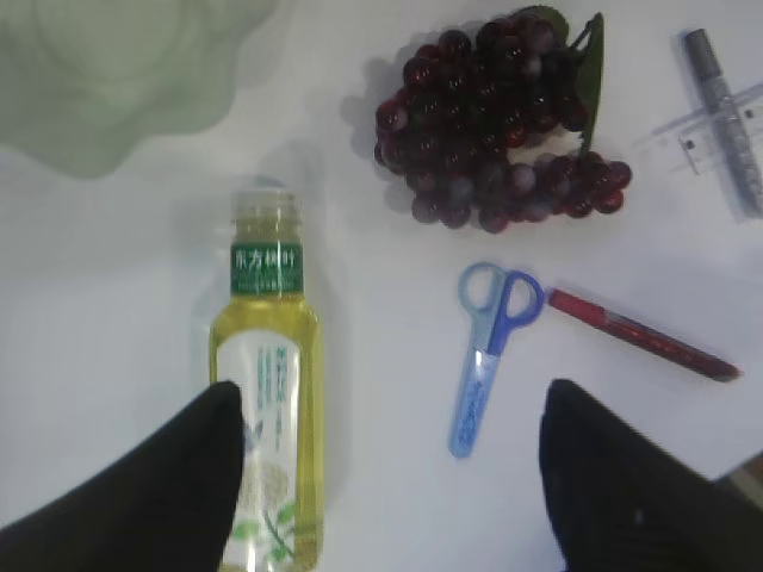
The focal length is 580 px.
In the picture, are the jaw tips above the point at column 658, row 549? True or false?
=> True.
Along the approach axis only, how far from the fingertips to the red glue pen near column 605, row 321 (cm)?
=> The red glue pen near column 605, row 321: 23.4cm.
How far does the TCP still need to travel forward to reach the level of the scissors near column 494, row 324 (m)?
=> Looks like 0.233m.
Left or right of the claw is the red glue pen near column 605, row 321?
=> That's right.
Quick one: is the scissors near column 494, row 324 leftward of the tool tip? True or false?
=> False.
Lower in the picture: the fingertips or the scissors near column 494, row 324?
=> The fingertips are lower in the picture.
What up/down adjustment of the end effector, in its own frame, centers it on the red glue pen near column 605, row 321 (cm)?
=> Shift 9.3cm down.
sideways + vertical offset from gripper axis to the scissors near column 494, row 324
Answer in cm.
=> The gripper should go 6.7cm right and 9.5cm down.
